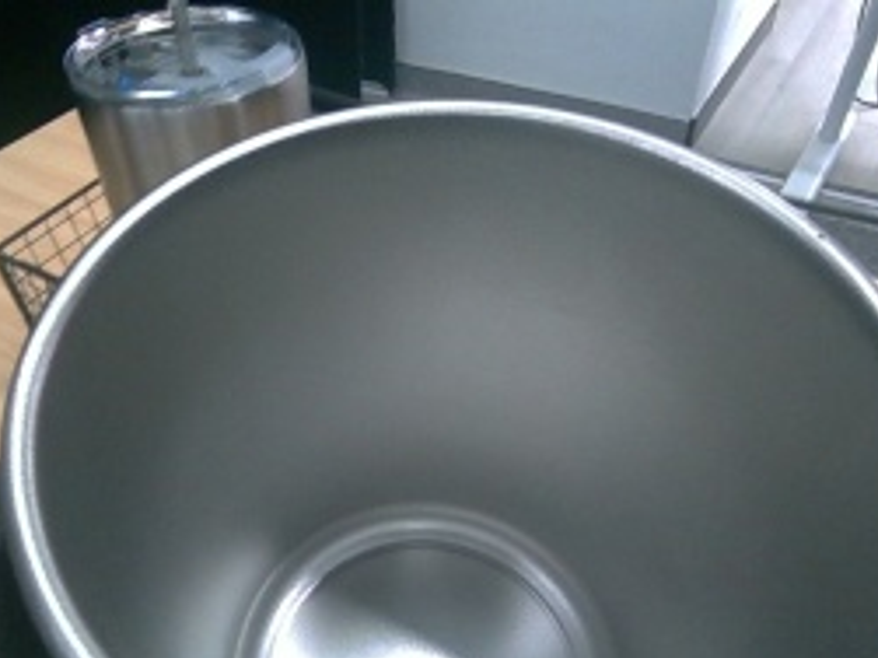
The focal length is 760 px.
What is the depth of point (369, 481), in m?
0.120
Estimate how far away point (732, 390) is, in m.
0.090
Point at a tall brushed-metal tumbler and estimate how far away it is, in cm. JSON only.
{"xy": [187, 78], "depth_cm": 26.0}
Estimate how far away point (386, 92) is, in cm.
197.2
